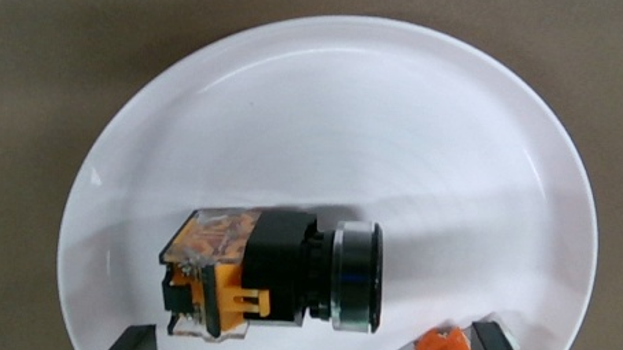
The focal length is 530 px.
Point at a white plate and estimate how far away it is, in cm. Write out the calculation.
Pixel: (353, 117)
Endpoints: (67, 330), (568, 137)
Apparent size = sqrt((568 - 67)^2 + (330 - 137)^2) = 537 px
Actual size ≈ 17.9 cm
Depth = focal length * actual size / apparent size = 530 * 17.9 / 537 = 17.7 cm
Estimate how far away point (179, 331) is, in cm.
16.5
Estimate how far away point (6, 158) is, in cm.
17.8
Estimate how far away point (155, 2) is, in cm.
16.7
